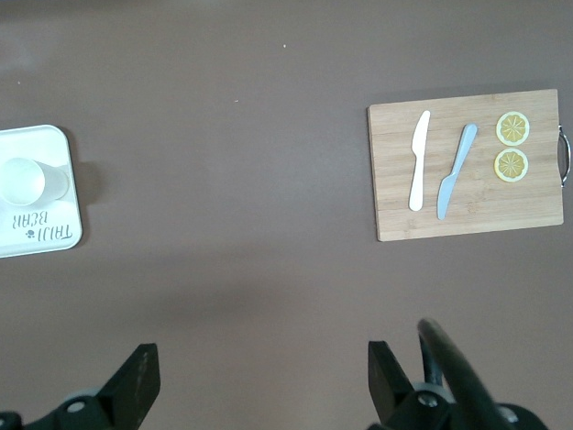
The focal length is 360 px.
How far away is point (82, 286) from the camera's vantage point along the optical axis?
637 millimetres

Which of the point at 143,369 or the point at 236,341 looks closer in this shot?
the point at 143,369

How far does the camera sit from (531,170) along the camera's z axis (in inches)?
24.31

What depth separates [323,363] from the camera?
0.645m

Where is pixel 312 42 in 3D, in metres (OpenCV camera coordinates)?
(0.045, -0.301, 0.619)

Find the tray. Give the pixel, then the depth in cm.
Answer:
(46, 238), 63.0 cm

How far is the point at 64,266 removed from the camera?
63.5 cm

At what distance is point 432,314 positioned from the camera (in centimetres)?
64.2

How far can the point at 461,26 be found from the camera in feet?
2.030

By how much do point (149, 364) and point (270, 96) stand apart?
0.553 metres

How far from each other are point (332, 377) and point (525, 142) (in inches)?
21.30

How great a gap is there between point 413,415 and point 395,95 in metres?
0.611

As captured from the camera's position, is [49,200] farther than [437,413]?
Yes

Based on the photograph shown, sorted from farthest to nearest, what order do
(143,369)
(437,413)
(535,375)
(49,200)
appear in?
(535,375) → (49,200) → (143,369) → (437,413)

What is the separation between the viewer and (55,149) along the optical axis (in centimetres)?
61.9

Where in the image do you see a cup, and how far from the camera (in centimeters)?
(27,180), 59.8 centimeters

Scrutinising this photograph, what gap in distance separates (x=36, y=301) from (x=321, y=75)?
0.654 metres

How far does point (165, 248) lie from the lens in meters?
0.634

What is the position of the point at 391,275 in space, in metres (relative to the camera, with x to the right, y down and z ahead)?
(0.188, 0.109, 0.638)
